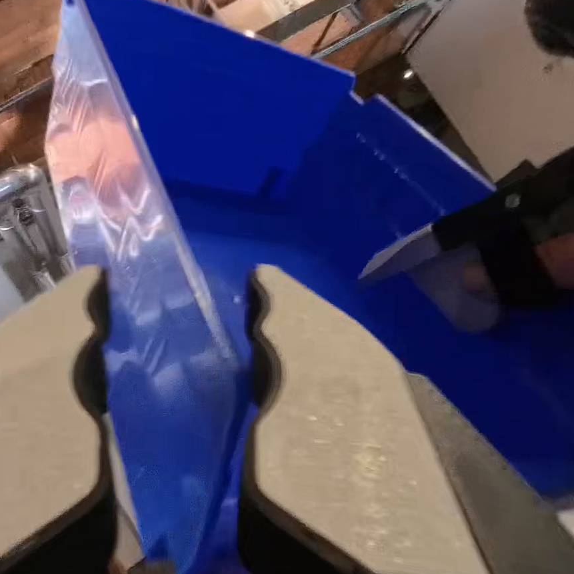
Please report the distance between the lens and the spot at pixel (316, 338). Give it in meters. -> 0.103 meters.
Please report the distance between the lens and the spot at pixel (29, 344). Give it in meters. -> 0.090 meters.
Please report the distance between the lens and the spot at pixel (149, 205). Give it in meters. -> 0.161 meters.
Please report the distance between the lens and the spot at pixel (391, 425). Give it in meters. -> 0.086 meters.
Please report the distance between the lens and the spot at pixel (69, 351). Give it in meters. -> 0.090 meters.
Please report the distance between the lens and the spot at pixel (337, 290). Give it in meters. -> 0.360 meters.
